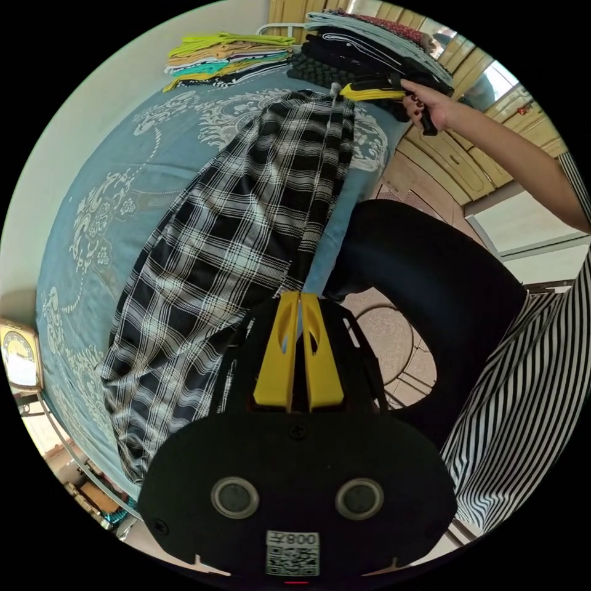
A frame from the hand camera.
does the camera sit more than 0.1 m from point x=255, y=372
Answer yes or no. no
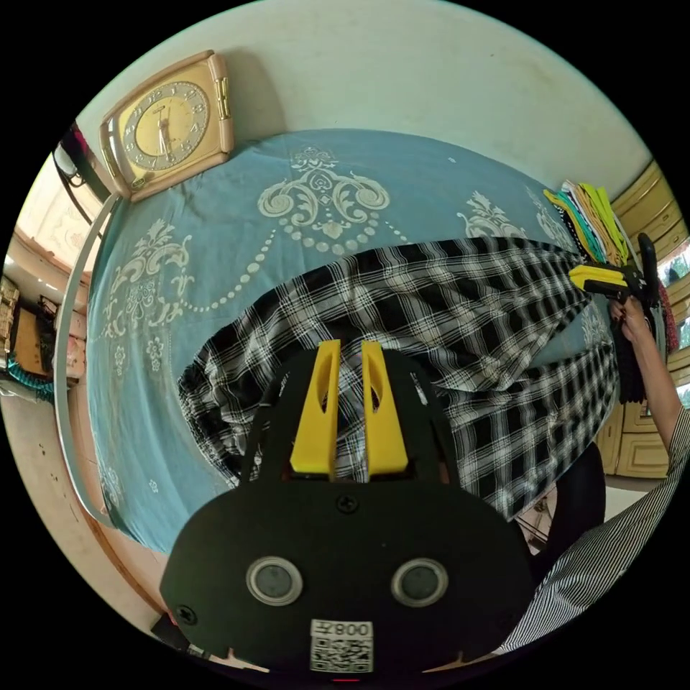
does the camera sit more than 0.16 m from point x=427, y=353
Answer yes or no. yes
